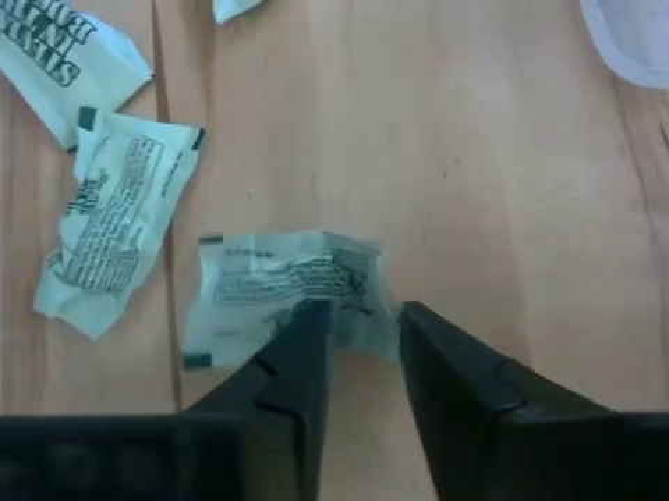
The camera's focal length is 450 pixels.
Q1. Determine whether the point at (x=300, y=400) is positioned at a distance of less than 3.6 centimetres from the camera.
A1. no

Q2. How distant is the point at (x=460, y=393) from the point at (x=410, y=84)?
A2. About 8.1 centimetres, straight-line.

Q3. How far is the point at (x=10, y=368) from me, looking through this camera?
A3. 11.2 centimetres or so.

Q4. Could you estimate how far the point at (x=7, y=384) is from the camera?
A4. 11.1 centimetres from the camera.

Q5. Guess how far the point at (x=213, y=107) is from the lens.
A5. Maybe 12.0 centimetres.

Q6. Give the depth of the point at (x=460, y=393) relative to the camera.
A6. I'd estimate 7.3 centimetres.

